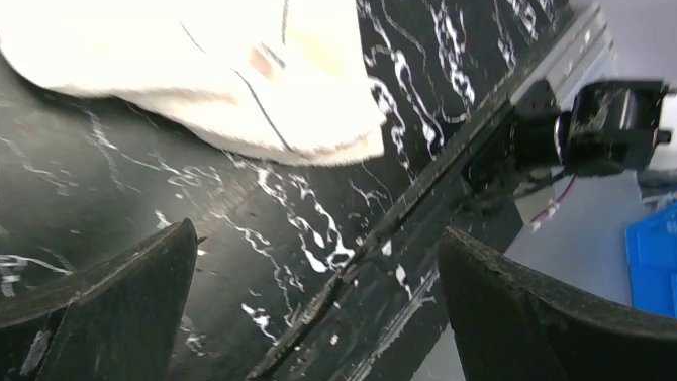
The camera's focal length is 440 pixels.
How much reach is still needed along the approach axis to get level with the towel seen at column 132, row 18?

Approx. 168 mm

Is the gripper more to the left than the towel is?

Nope

